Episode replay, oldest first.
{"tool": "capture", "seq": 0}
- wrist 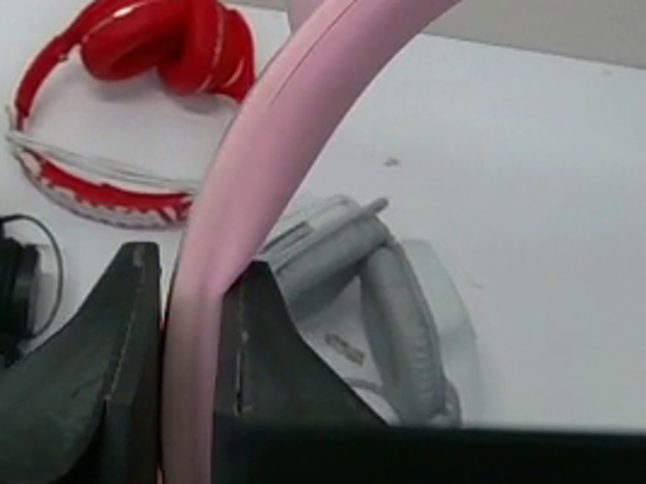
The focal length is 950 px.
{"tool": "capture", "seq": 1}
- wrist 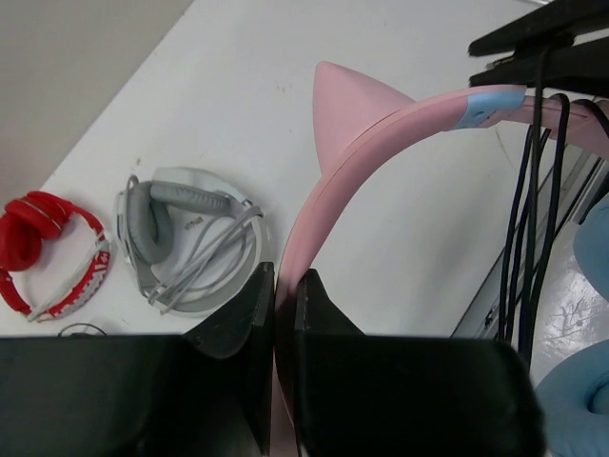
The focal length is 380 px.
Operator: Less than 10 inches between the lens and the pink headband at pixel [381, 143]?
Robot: Yes
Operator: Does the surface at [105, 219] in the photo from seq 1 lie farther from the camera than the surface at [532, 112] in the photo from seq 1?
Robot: Yes
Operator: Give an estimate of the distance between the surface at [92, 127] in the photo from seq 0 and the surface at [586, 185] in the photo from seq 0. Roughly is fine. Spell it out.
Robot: Fifteen inches
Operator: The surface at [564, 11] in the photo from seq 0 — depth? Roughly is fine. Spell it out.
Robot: Thirty-one inches
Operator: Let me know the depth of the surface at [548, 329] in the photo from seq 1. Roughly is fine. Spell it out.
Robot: Sixteen inches
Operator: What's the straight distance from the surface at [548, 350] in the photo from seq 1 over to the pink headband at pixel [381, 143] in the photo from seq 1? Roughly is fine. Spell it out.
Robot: Sixteen inches
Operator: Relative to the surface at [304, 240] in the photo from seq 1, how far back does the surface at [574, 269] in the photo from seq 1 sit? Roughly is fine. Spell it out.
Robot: Twelve inches
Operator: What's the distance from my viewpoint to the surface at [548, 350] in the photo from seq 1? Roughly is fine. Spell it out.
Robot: Sixteen inches
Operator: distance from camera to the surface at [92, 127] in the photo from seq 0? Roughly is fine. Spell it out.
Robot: Twenty-eight inches
